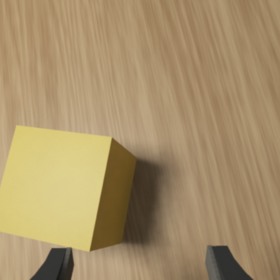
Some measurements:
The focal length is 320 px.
Figure out whether the surface at column 223, row 20 or the block at column 65, row 188 is nearer the camera. Answer: block at column 65, row 188
Could you estimate how far the surface at column 150, row 184 is from the camera? (Unit: centimeters) Just the number. Answer: 20.3
I'd like the distance from the camera to the surface at column 169, row 6. (Unit: centimeters) Just the number. Answer: 23.1
